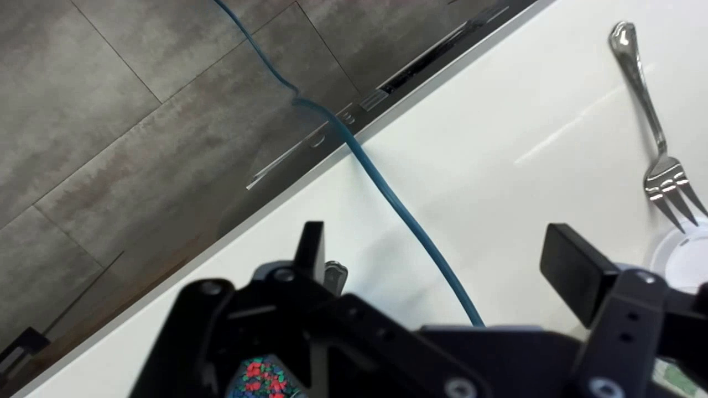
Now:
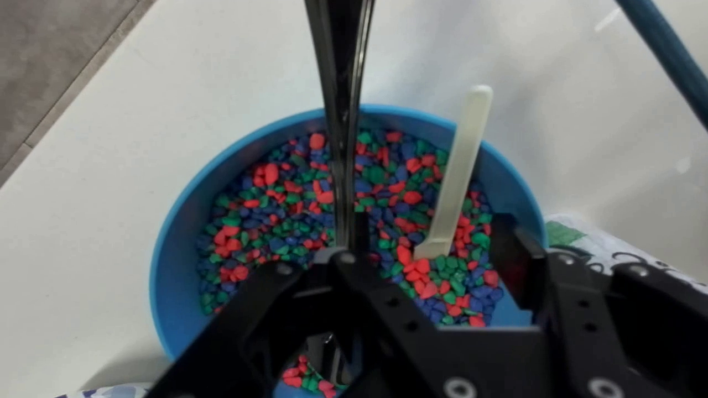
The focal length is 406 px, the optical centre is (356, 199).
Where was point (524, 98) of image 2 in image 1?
[422, 296]
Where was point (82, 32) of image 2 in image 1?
[108, 122]
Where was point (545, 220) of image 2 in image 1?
hidden
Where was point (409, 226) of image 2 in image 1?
hidden
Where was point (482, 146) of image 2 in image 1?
hidden
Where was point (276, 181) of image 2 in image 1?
hidden
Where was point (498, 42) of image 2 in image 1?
[409, 269]
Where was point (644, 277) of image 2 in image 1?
on the gripper
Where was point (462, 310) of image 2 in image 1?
out of view
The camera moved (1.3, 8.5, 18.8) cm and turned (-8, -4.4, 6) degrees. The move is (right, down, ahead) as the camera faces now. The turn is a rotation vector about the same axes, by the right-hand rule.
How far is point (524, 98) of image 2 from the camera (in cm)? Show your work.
Match in image 1: (422, 296)
Lens distortion: small
With the camera's turn undone = (422, 296) rotated by (8, 4.4, -6) degrees = (459, 230)
Parallax in y = 230 − 98 = 132 px
Pixels from centre = 230 − 199 = 31 px
Depth = (focal length × move down − pixels from centre × move ahead) ÷ parallax = (406 × 8.5 − 31 × 18.8) ÷ 132 = (3451 − 582.8) ÷ 132 = 2868.2 ÷ 132 = 21.7 cm
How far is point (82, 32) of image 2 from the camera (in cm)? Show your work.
Match in image 1: (108, 122)
Lens distortion: small
With the camera's turn undone = (108, 122) rotated by (8, 4.4, -6) degrees = (133, 91)
Parallax in y = 91 − 32 = 59 px
Pixels from centre = 91 − 199 = -108 px
Depth = (focal length × move down − pixels from centre × move ahead) ÷ parallax = (406 × 8.5 − (-108) × 18.8) ÷ 59 = (3451 − (-2030.4)) ÷ 59 = 5481.4 ÷ 59 = 92.9 cm
